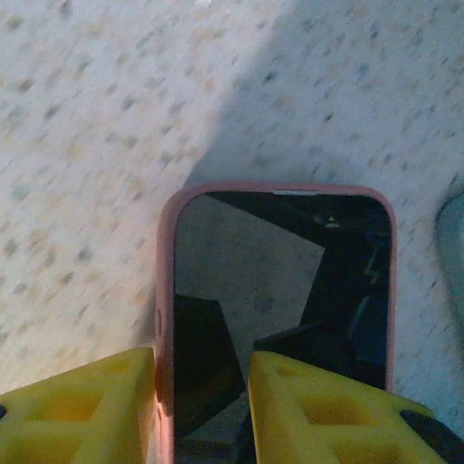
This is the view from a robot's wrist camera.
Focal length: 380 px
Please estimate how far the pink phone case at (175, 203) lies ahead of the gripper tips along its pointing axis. 0.7 inches
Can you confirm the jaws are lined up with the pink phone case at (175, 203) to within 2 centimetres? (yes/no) no
